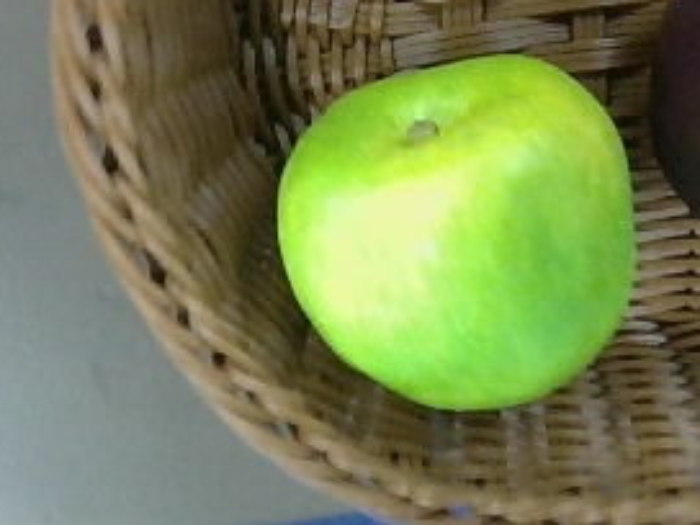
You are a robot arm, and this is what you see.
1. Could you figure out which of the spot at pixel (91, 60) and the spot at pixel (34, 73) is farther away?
The spot at pixel (34, 73) is farther.
